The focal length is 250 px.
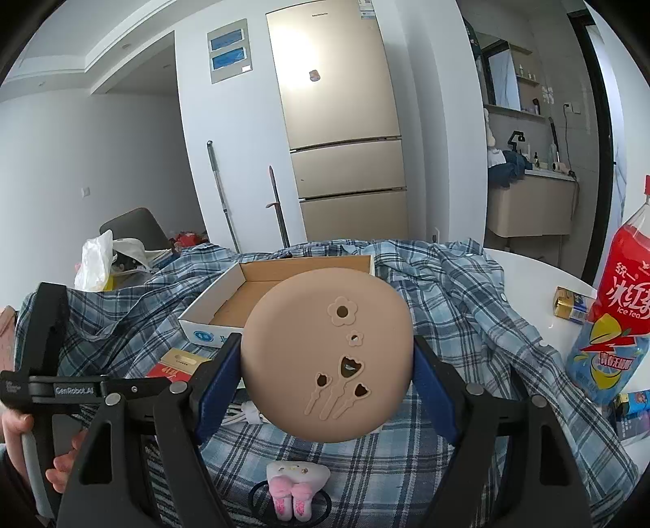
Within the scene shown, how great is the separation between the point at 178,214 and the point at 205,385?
11.947 ft

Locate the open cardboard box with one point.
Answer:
[227, 300]

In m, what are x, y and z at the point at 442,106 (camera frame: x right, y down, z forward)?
(0.593, -0.824, 0.946)

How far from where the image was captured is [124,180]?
2028 millimetres

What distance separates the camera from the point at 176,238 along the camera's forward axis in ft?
9.21

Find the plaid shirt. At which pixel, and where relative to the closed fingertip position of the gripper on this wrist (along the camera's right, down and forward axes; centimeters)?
(447,308), offset (15.4, 1.1, 15.8)

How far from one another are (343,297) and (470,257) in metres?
0.32

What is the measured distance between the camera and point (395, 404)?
0.296 feet

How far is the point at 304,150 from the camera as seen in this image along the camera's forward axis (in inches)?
41.92

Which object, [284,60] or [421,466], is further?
[284,60]

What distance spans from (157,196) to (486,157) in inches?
134.28

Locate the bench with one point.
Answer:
(540, 268)

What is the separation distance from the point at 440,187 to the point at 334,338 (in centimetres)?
144.2

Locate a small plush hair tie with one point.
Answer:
(295, 492)

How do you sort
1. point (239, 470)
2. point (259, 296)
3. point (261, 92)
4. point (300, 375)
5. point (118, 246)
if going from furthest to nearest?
1. point (261, 92)
2. point (118, 246)
3. point (259, 296)
4. point (239, 470)
5. point (300, 375)

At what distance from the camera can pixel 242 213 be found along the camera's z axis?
1767mm

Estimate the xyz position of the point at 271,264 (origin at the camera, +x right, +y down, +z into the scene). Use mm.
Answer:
(-92, -12, 431)

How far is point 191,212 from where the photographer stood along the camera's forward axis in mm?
3265

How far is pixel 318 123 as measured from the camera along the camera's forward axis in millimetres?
994

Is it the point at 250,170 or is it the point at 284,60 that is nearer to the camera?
the point at 284,60

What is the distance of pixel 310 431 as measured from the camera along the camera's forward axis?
8.6 centimetres
